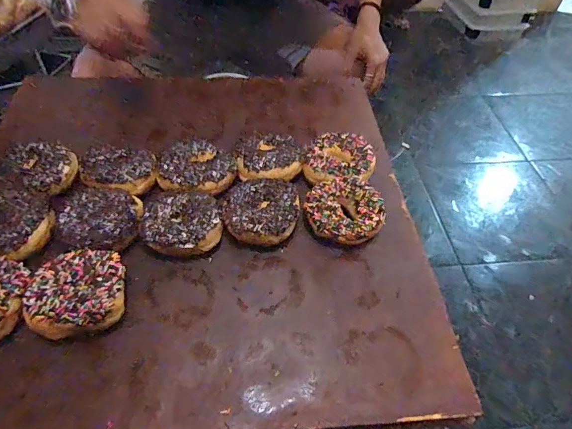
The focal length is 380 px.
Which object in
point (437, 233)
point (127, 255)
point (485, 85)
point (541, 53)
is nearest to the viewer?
point (127, 255)

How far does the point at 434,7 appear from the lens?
2057 millimetres

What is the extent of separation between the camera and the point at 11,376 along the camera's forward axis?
355mm

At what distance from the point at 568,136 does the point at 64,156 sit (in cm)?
161.2

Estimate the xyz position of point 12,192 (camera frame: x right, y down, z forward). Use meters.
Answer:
(-0.322, -0.025, 0.454)

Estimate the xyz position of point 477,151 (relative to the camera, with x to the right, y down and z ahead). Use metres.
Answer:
(0.660, -0.215, 1.346)

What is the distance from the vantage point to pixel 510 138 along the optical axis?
4.545 feet

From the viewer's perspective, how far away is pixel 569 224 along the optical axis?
42.82 inches

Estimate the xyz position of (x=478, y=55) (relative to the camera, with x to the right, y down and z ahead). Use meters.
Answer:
(0.870, -0.713, 1.795)

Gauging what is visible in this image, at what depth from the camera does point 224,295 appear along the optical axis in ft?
1.35

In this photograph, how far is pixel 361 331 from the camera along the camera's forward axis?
39.1cm

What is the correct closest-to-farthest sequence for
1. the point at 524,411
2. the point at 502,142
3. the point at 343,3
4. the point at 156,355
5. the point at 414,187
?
the point at 156,355 < the point at 524,411 < the point at 343,3 < the point at 414,187 < the point at 502,142

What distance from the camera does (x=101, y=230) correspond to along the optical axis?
1.397 ft

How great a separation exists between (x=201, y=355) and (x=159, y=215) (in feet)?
0.55

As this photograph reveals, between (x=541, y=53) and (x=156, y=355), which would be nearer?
(x=156, y=355)

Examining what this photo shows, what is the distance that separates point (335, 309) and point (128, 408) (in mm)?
224

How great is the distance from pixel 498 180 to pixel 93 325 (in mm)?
1248

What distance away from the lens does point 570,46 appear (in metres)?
1.88

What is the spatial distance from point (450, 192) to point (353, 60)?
1.839 feet

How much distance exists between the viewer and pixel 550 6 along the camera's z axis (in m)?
2.05

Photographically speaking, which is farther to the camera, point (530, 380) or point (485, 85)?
point (485, 85)

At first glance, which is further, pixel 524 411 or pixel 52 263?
pixel 524 411

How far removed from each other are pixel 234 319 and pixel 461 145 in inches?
48.33
